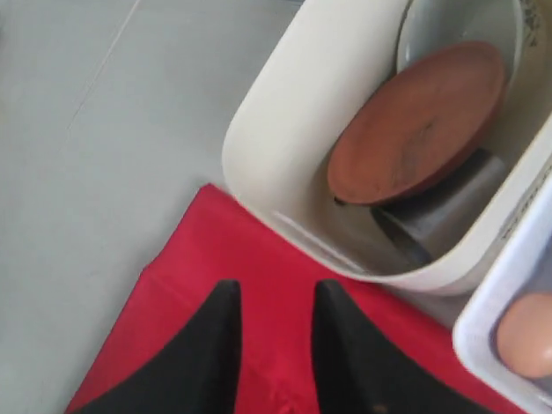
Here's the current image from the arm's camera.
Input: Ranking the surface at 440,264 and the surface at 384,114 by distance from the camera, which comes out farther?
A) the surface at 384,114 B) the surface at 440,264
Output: A
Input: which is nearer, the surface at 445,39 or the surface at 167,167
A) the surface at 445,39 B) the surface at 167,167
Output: A
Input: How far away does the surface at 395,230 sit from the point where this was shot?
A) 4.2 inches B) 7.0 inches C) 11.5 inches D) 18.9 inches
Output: C
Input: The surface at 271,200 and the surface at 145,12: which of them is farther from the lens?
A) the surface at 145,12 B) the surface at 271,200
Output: A
